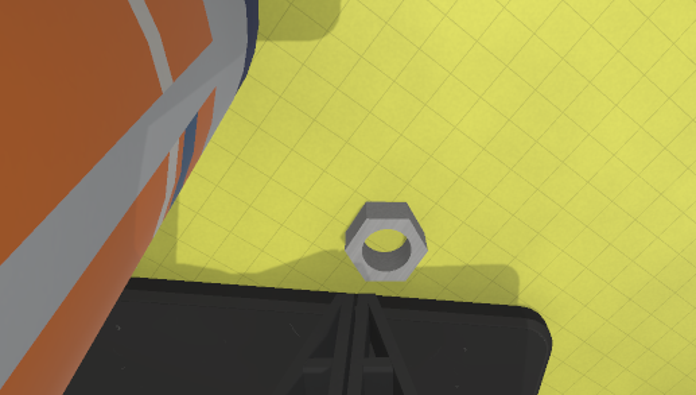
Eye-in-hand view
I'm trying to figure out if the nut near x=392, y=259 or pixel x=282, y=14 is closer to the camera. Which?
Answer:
Pixel x=282, y=14 is the nearer one.
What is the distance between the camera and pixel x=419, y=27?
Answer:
About 12.3 cm.
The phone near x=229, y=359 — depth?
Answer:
I'd estimate 15.0 cm.
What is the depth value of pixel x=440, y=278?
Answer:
Approximately 15.0 cm.
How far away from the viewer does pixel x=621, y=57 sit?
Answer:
12.5 cm or so.
